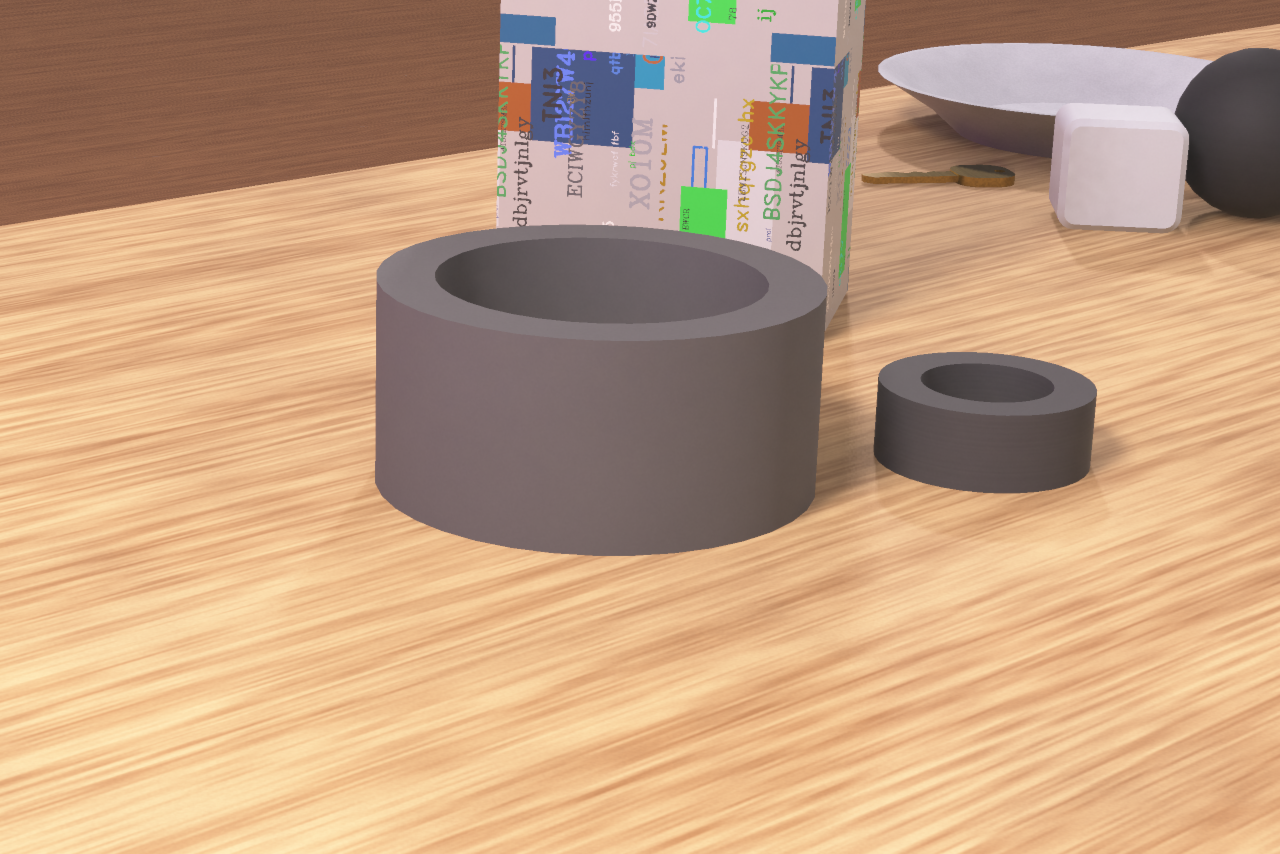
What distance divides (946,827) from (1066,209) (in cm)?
44.9

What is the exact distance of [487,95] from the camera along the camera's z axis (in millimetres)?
4197

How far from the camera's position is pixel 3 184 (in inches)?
137.76

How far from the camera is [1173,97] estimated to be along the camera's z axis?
41.62 inches

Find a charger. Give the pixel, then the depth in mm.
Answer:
[1118, 168], 869 mm

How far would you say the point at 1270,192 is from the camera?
0.879 meters

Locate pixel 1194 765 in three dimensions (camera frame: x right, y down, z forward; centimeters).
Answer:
(10.0, 6.1, 48.3)

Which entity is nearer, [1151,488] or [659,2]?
[1151,488]

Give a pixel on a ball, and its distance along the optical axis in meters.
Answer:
[1235, 132], 0.872 meters

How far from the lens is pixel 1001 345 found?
0.742 m

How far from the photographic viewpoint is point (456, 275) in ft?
2.049

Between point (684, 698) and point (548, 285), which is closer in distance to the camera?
point (684, 698)

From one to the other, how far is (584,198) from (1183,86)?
15.92 inches

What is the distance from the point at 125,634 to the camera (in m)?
0.523

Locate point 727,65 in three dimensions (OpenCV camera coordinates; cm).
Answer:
(2.3, -9.7, 71.7)

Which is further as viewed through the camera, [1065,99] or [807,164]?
[1065,99]

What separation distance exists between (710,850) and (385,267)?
0.685 ft

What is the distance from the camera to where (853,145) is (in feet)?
2.522
